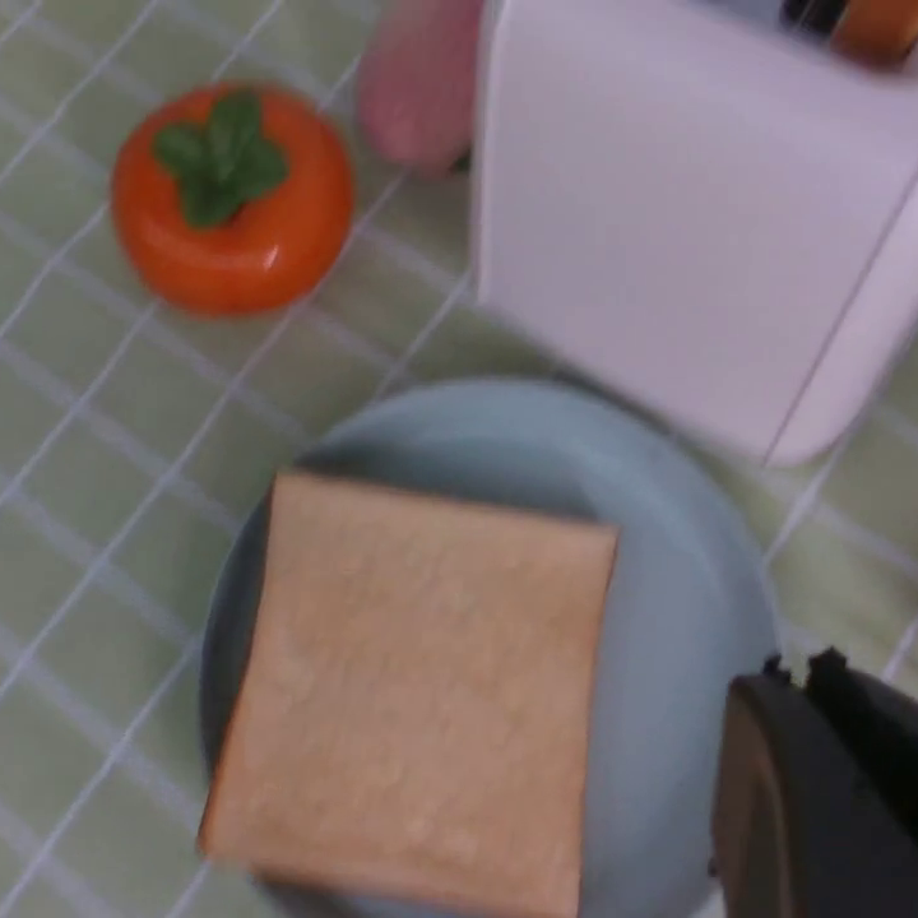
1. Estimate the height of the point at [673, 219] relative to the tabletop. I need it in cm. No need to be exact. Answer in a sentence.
It's 12 cm up.
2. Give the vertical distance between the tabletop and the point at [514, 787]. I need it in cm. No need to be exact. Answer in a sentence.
Its height is 3 cm.
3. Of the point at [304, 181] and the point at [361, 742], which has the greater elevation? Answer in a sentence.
It's the point at [304, 181].
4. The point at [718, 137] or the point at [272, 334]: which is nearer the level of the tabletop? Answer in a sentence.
The point at [272, 334] is lower.
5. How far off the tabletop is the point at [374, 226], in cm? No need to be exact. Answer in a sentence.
Its height is 0 cm.
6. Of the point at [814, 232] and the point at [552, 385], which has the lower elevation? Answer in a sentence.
The point at [552, 385] is lower.
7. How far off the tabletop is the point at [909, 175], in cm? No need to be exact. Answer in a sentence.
It's 16 cm up.
